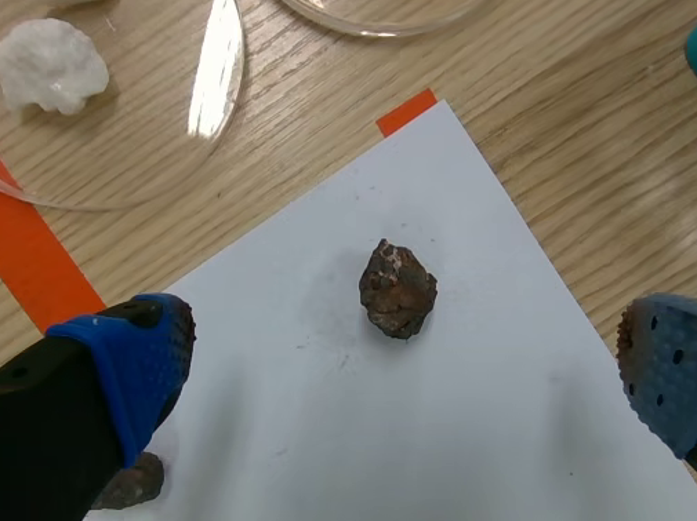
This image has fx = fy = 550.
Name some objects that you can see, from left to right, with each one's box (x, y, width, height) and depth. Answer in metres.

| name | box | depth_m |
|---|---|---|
| brown rock | [91, 452, 73, 58] | 0.147 |
| brown rock | [359, 240, 79, 99] | 0.142 |
| orange tape | [377, 88, 61, 50] | 0.161 |

